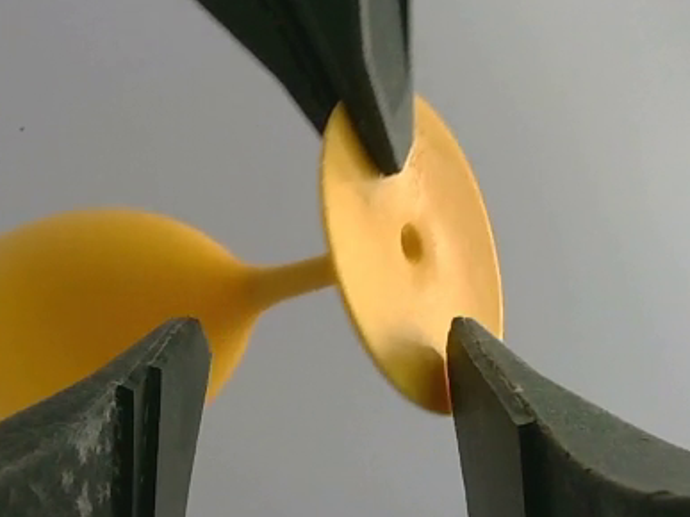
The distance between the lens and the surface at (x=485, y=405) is 10 cm.
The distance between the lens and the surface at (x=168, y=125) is 57 cm.
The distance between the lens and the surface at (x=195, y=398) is 14 cm.
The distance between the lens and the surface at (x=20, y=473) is 7 cm.
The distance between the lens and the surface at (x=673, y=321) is 71 cm.
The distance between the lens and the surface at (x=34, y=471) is 7 cm.
